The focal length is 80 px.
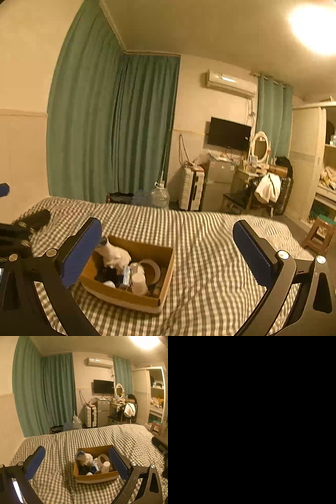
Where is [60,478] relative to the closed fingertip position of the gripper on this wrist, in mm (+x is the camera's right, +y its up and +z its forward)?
(-99, -238, 158)

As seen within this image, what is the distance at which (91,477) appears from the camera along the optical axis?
0.854 feet

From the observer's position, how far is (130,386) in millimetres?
1974

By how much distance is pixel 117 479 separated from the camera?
28.8 cm

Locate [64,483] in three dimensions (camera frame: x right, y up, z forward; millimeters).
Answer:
(-86, -292, 273)

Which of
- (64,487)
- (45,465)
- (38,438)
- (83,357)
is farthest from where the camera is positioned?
(83,357)

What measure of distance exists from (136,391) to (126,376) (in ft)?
1.792

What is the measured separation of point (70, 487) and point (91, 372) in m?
2.357

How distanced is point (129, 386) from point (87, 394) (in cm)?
135.5

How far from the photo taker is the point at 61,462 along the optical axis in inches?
15.65

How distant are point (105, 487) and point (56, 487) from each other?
221mm

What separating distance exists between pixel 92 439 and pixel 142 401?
88.23 inches

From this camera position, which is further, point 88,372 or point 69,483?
point 88,372

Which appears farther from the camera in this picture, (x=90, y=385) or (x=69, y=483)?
(x=90, y=385)

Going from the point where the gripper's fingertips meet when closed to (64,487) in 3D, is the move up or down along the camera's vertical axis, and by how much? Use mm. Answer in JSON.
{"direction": "down", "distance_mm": 259}

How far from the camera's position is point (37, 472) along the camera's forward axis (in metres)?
0.276

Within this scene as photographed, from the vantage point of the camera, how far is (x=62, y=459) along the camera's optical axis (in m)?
0.413

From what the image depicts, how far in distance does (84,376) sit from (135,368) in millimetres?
1612

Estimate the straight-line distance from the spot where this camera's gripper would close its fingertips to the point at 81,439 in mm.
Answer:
491

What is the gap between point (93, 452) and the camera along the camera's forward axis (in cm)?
42.1

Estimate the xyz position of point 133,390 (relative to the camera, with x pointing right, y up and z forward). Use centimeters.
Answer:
(152.7, 92.7, 198.3)

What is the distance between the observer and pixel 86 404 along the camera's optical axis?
2192 mm

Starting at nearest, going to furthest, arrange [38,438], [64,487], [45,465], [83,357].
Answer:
1. [64,487]
2. [45,465]
3. [38,438]
4. [83,357]

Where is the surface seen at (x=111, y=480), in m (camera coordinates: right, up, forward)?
(0.140, -0.291, 0.289)

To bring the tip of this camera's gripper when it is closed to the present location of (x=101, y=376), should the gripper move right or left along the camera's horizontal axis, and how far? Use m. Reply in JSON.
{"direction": "right", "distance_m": 0.534}

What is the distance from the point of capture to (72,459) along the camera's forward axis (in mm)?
420

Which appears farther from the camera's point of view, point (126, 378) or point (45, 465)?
point (126, 378)
